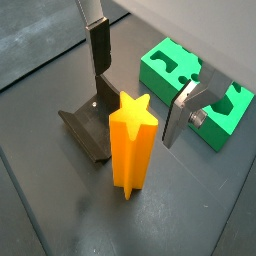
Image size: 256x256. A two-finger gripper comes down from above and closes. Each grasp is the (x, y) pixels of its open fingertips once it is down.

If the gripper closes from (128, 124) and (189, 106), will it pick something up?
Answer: No

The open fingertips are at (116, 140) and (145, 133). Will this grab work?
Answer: No

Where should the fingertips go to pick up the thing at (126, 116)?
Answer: [[102, 130], [162, 137]]

